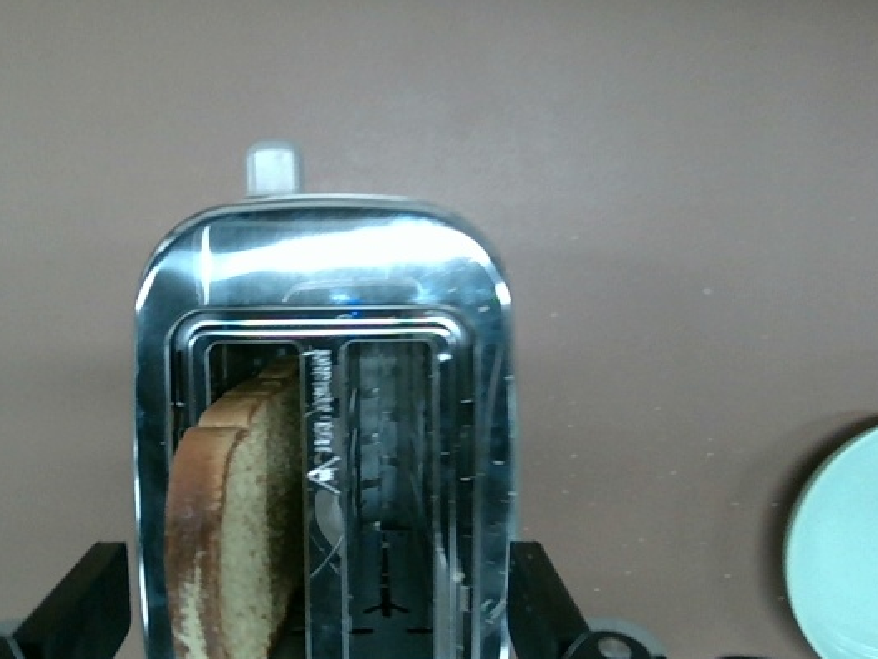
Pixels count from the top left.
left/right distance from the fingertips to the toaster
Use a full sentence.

Measured sideways from the fingers, the position of the toaster is 0.7 in right.

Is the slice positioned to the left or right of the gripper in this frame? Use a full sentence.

Aligning the TCP with the slice requires a shift to the left.

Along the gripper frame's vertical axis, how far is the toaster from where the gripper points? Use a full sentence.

In the wrist camera image, the vertical offset of the toaster from the gripper's pointing line is 2.5 in up.

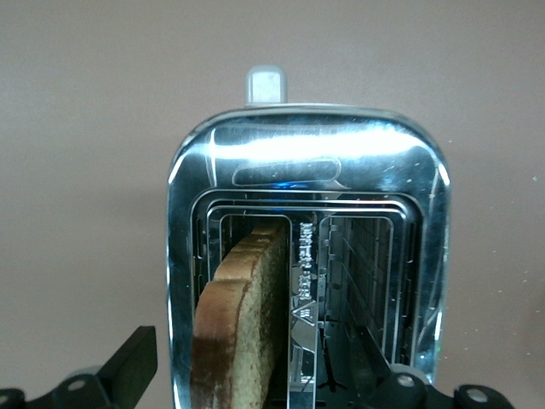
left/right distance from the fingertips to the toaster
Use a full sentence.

Measured sideways from the fingers, the position of the toaster is 2.0 in right.

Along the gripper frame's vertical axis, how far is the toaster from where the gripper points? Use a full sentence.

In the wrist camera image, the vertical offset of the toaster from the gripper's pointing line is 3.0 in up.

